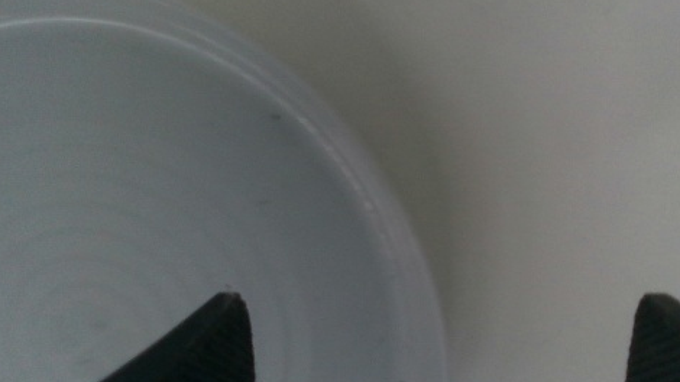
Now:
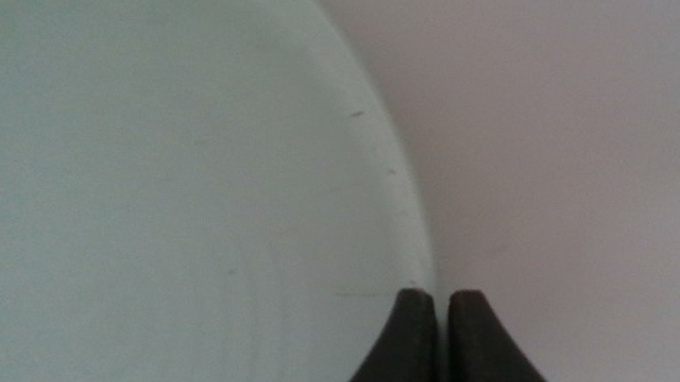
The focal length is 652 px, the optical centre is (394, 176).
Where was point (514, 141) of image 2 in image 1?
out of view
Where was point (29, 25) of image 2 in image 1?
out of view
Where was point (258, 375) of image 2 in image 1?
out of view
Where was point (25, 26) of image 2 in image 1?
out of view
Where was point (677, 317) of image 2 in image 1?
out of view
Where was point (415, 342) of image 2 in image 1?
on the gripper
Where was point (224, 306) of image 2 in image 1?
out of view
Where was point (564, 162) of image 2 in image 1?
out of view
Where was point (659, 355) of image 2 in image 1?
out of view
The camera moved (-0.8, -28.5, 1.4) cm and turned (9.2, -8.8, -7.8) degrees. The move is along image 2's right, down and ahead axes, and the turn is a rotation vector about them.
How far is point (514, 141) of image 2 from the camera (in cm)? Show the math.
Match in image 1: out of view, so can't triangulate
Estimated depth ≈ 13.5 cm
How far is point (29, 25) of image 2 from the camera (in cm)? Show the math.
Match in image 1: out of view, so can't triangulate
Estimated depth ≈ 18.1 cm
